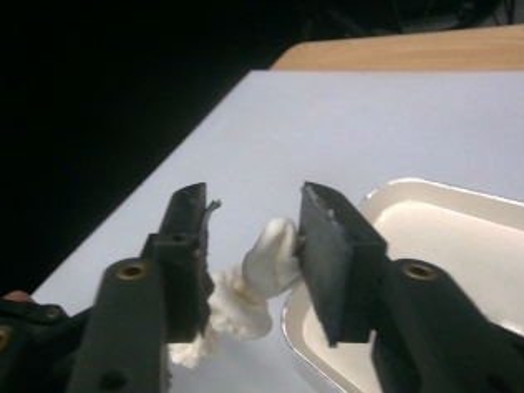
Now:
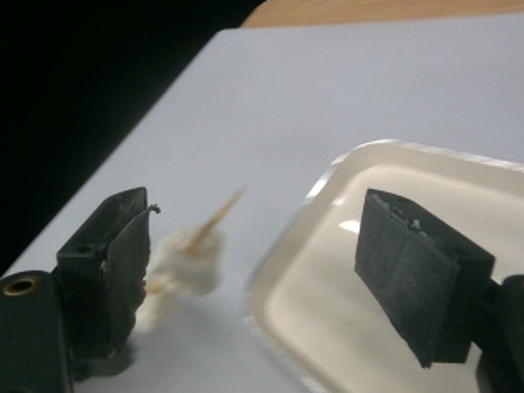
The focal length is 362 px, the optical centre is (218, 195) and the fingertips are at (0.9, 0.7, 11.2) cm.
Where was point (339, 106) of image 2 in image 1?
[368, 146]
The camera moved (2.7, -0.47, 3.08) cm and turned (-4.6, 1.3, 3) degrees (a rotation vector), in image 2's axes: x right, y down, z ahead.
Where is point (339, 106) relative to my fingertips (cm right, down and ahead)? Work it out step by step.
In image 1: (368, 146)
Lens distortion: small
With the camera's turn undone = (368, 146) rotated by (4.6, -1.3, -3) degrees = (357, 109)
Disparity in x = 357 - 339 = 18 px
Pixels from centre = 357 - 218 = 139 px
Depth = (focal length * move right - pixels from centre * move ahead) / disparity = (362 * 2.7 - 139 * 3.08) / 18 = (977.4 - 428.12) / 18 = 549.28 / 18 = 30.5 cm
Right of the camera = (x - centre x) * depth / focal length = (339 - 218) * 30.5 / 362 = 10.2 cm
Down from the camera = (y - centre y) * depth / focal length = (106 - 195) * 30.5 / 362 = -7.5 cm
Offset = (right, down, depth) - fingertips = (10.2, -7.5, 30.5) - (0.9, 0.7, 11.2) = (9.3, -8.2, 19.3) cm
Is that point where the fingertips would close? no
